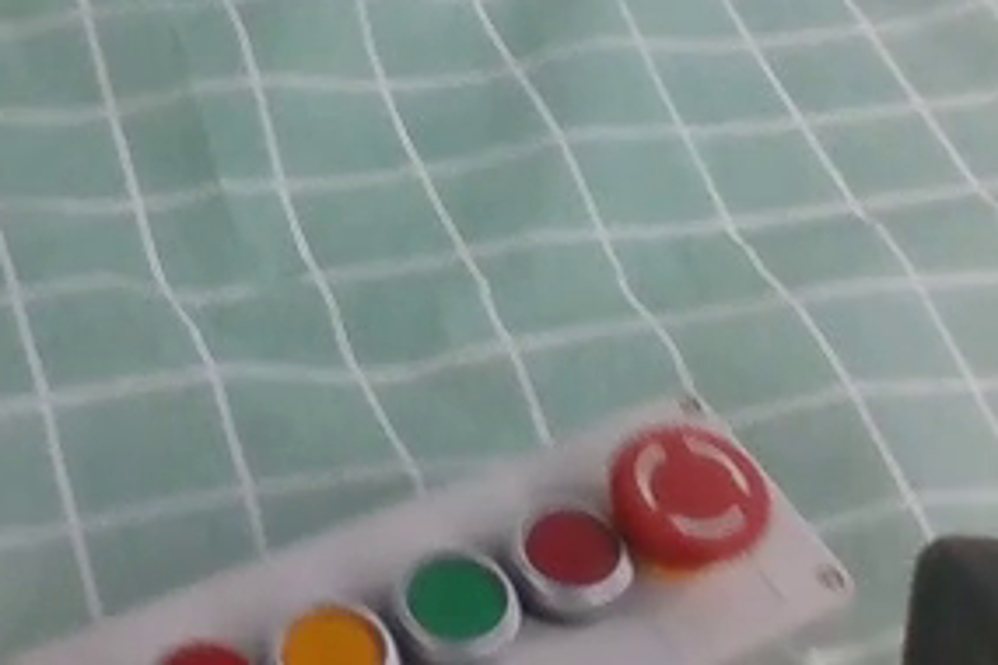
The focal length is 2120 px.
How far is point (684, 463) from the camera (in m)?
0.495
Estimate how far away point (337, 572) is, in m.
0.483
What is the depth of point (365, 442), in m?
0.587
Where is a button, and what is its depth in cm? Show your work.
Pixel: (691, 502)
Opposite edges: (611, 497), (768, 497)
Apparent span = 768 - 611 = 157 px
Actual span: about 3.7 cm
Distance from the camera = focal length * actual span / apparent span = 2120 * 3.7 / 157 = 50.0 cm
